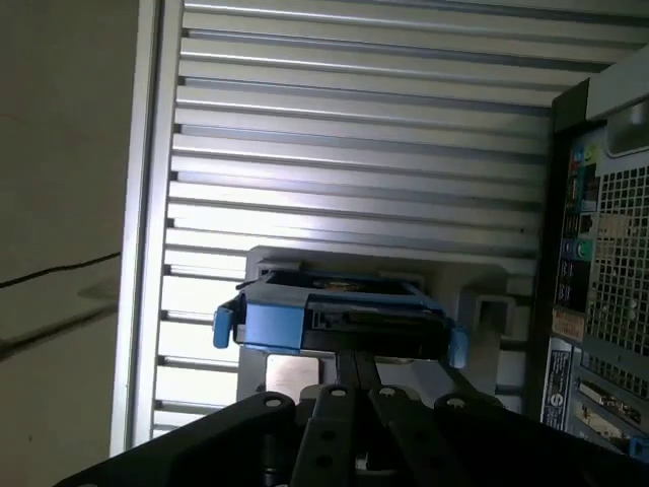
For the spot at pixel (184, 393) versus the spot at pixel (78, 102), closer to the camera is the spot at pixel (184, 393).
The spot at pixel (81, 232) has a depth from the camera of 46.5 inches.
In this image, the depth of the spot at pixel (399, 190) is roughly 13.2 inches.
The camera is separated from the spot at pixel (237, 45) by 13.1 inches.
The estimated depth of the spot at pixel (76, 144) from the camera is 46.2 inches.
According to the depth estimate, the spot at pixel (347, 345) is 7.2 inches from the camera.
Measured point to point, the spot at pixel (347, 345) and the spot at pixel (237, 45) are 10.8 inches apart.
